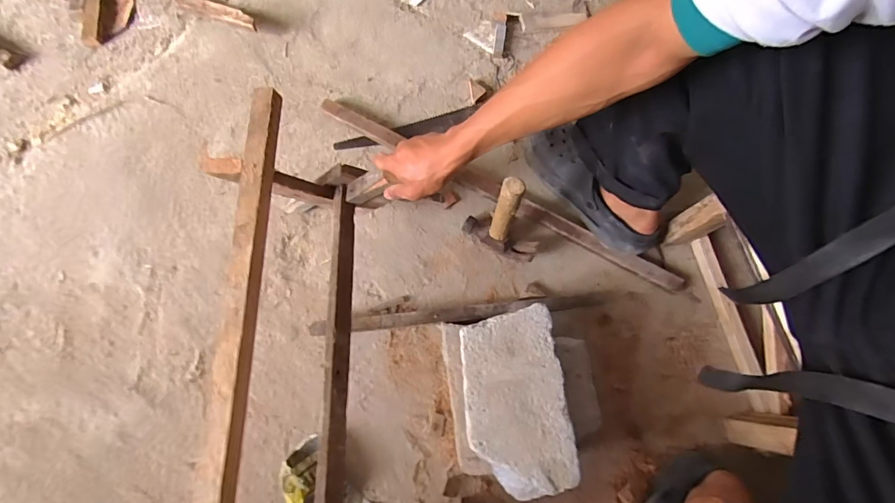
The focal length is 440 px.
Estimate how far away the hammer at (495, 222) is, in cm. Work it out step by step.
Edges: (514, 177), (514, 260)
Real size across the line of sight ~ 12.2 cm
Apparent size = 260 - 177 = 83 px
Distance = focal length * real size / apparent size = 440 * 12.2 / 83 = 64.7 cm
